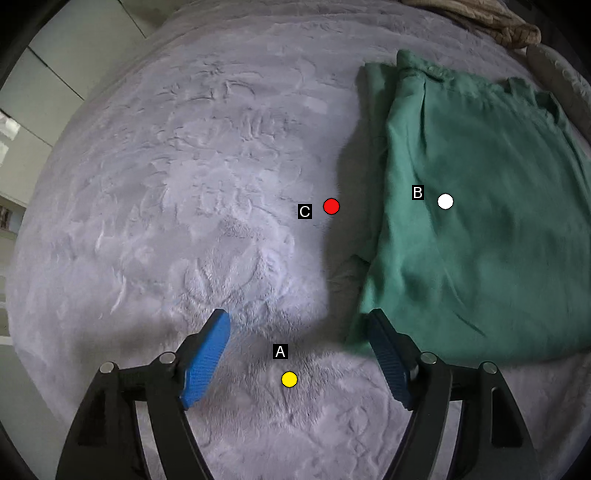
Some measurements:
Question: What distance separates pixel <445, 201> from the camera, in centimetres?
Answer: 12.4 cm from the camera.

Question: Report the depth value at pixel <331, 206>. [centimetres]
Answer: Roughly 13.6 cm.

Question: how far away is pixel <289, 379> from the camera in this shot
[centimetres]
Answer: It's 11.4 cm away.

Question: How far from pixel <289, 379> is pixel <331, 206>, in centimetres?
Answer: 10.4 cm or so.

